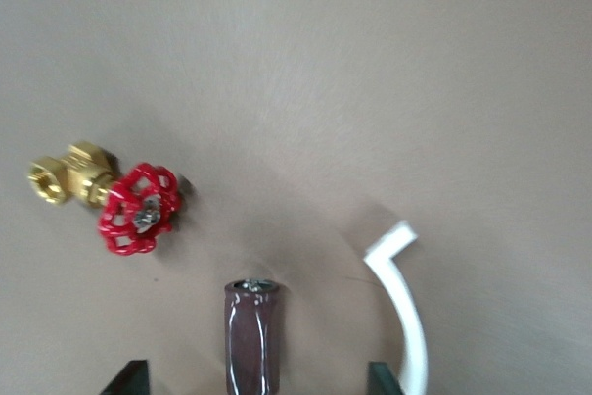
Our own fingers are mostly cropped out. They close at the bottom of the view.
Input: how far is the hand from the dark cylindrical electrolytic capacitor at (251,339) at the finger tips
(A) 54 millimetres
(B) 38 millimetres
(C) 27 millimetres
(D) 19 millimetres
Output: B
